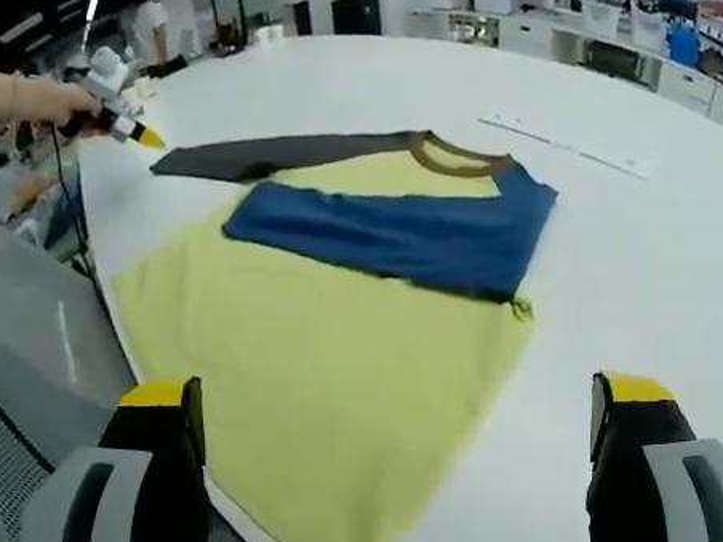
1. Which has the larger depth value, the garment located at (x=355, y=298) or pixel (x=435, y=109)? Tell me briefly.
Depth comparison of the garment located at (x=355, y=298) and pixel (x=435, y=109): the farther is pixel (x=435, y=109).
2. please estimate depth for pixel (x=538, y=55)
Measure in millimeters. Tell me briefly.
Looking through the camera, pixel (x=538, y=55) is about 1712 mm away.
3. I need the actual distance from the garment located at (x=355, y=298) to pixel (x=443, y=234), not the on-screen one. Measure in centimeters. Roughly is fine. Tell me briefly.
Measured point to point, the garment located at (x=355, y=298) and pixel (x=443, y=234) are 10 cm apart.
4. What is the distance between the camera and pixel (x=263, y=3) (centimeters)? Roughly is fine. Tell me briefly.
Seen from the camera, pixel (x=263, y=3) lies at a depth of 438 cm.
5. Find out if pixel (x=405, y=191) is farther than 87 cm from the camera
No
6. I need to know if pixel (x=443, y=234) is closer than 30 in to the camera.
Yes
